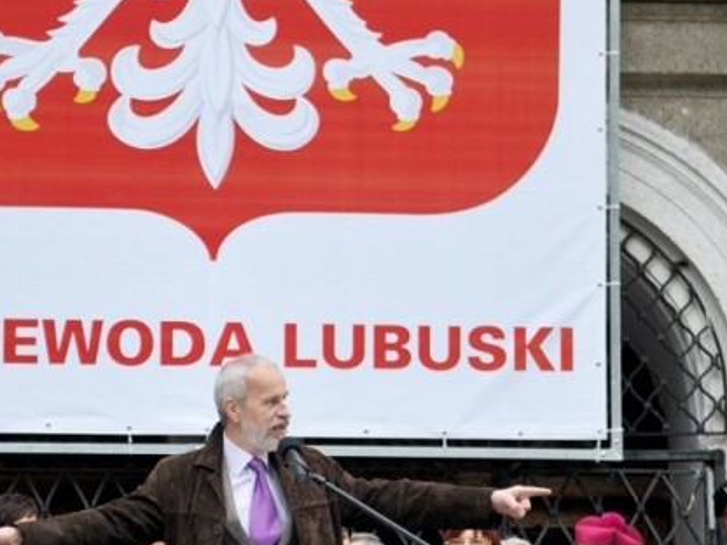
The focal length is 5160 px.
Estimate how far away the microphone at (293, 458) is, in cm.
1348.2
